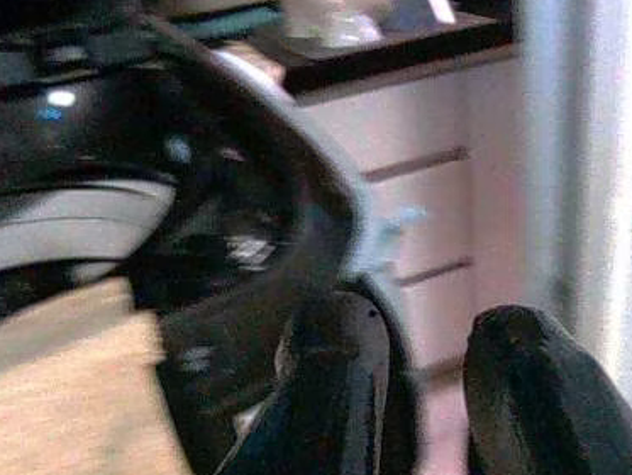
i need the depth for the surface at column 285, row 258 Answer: 328 mm
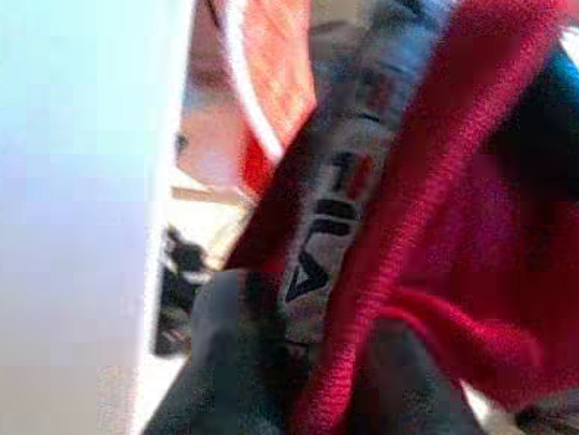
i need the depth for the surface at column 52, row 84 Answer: 286 mm
